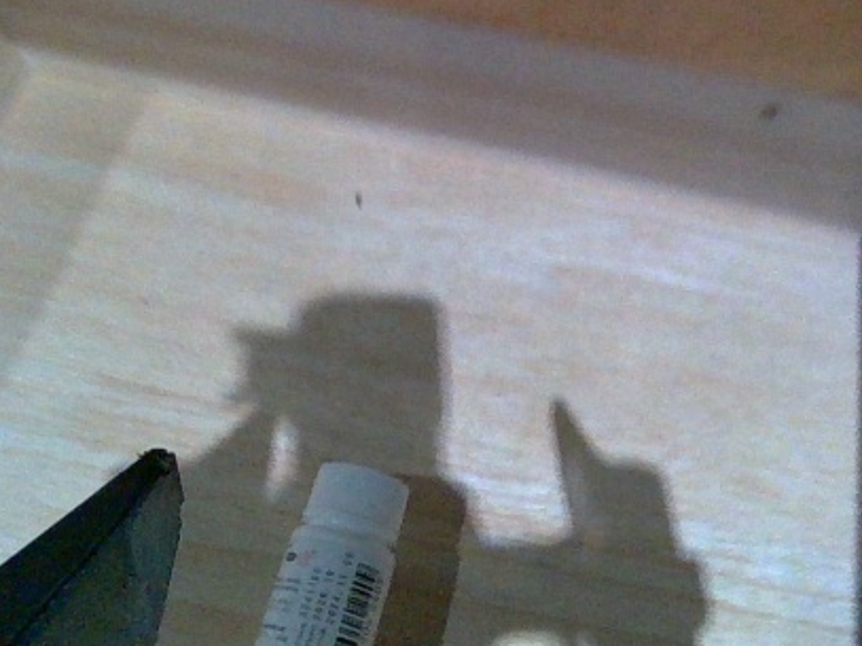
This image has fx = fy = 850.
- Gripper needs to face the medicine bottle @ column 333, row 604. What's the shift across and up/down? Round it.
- Move 4 cm left and 10 cm down to align with the medicine bottle @ column 333, row 604.
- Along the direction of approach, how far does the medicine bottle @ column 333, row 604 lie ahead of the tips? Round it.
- 7 cm.
